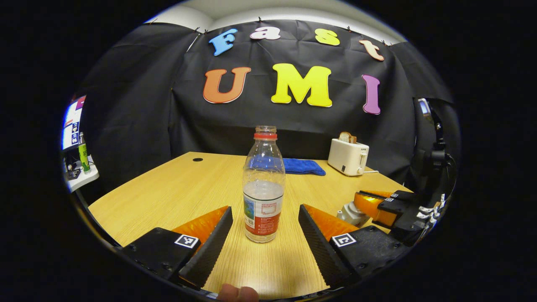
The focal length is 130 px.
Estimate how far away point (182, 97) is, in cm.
66.7
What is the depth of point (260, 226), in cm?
16.8
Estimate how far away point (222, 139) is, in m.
0.716
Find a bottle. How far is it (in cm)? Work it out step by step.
Position in the image: (263, 170)
Edge pixels: (242, 183), (284, 184)
Size in the image = sqrt((284 - 242)^2 + (184 - 183)^2) = 42 px
Real size ≈ 5.2 cm
Depth = focal length * real size / size in the image = 130 * 5.2 / 42 = 16.1 cm
